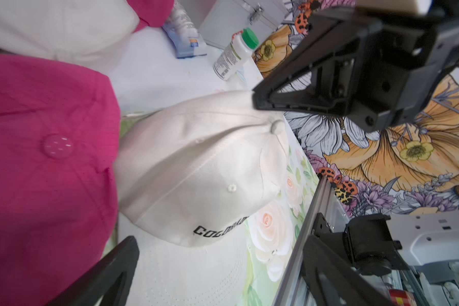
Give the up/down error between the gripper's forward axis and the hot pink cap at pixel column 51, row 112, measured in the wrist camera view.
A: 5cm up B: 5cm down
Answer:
A
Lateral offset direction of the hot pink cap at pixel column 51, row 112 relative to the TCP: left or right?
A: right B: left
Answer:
B
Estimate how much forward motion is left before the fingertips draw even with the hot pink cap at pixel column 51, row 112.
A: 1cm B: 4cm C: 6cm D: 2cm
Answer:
C
